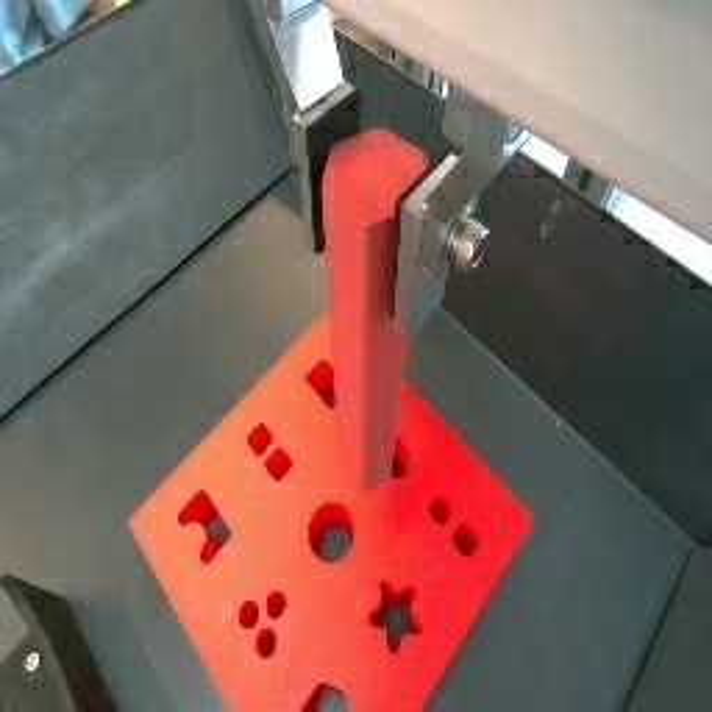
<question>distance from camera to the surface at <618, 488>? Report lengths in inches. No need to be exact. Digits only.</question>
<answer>16</answer>
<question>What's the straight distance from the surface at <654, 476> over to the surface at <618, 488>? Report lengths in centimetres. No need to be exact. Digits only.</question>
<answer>3</answer>
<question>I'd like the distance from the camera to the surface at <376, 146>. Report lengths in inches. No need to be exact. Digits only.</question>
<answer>5</answer>
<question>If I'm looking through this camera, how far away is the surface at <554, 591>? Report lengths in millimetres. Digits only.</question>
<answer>364</answer>
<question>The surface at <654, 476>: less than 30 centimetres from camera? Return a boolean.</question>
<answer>False</answer>
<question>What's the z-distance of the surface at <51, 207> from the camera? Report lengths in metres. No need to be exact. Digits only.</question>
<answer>0.45</answer>
